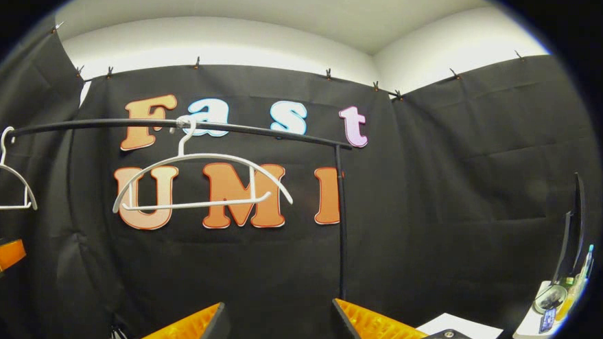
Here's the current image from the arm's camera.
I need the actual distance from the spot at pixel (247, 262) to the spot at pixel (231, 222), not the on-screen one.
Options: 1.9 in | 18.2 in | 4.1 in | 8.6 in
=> 8.6 in
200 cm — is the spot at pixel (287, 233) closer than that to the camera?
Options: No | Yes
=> Yes
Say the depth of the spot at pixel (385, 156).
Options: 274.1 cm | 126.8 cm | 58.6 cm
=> 126.8 cm
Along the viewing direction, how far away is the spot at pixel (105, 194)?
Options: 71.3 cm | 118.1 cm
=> 71.3 cm
